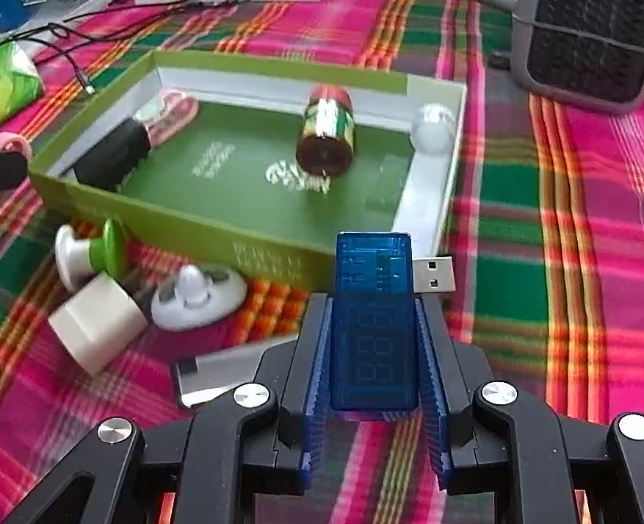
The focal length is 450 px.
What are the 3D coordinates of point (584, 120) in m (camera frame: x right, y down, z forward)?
(0.196, -0.102, 0.285)

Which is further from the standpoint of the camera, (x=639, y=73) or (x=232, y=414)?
(x=639, y=73)

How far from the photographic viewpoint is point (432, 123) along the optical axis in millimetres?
249

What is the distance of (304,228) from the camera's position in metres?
0.235

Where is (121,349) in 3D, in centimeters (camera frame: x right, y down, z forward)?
(-9.4, 4.3, 19.5)

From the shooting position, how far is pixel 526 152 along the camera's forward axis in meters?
0.262

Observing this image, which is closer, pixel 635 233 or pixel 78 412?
pixel 78 412

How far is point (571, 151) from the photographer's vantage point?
262 millimetres

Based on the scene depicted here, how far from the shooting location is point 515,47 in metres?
0.287

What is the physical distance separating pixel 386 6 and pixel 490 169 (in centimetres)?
27.7

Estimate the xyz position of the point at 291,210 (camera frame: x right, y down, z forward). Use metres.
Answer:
(-0.017, -0.028, 0.244)

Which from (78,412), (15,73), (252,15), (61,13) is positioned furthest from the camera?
(61,13)

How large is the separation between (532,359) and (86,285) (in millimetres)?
209

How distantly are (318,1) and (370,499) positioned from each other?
0.472 m

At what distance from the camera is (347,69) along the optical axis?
0.889 ft

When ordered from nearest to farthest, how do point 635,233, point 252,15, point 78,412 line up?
point 78,412 < point 635,233 < point 252,15

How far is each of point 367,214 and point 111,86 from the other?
206 millimetres

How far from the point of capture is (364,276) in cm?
12.1

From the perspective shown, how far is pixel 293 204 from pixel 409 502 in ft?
0.531

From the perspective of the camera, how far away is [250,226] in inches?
9.38

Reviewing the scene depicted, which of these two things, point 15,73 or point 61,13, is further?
point 61,13

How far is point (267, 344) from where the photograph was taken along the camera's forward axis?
0.187 meters

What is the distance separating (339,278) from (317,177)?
14.5cm
